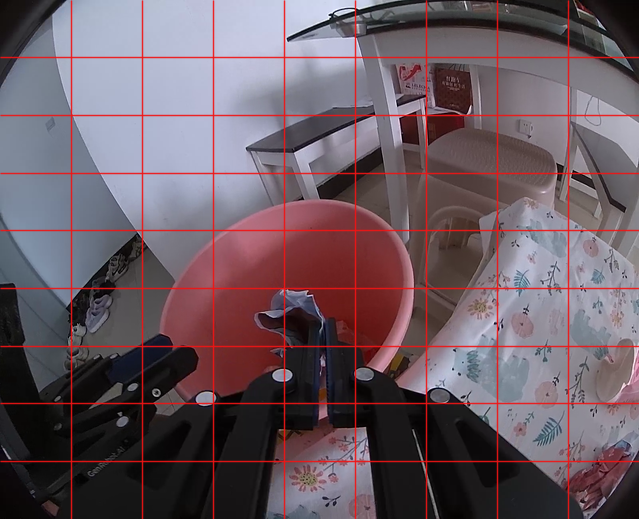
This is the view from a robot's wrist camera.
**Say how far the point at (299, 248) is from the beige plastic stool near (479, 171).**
0.32 m

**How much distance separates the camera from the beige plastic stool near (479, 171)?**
0.32 m

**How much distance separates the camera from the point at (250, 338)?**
0.30 m

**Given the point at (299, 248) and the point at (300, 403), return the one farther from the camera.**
The point at (299, 248)

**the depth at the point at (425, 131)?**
1.11 m

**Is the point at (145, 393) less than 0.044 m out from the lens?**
Nope

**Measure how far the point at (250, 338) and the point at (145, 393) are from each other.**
0.22 m

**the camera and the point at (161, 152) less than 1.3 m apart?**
Yep

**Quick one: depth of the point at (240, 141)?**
0.83 m

